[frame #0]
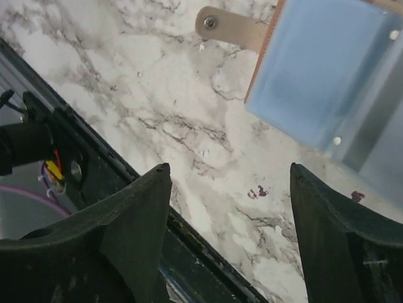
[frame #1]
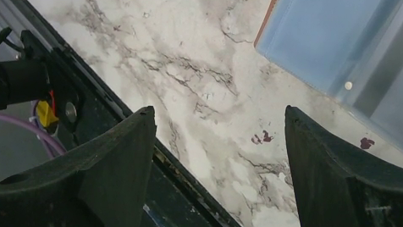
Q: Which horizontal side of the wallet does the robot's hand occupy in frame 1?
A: left
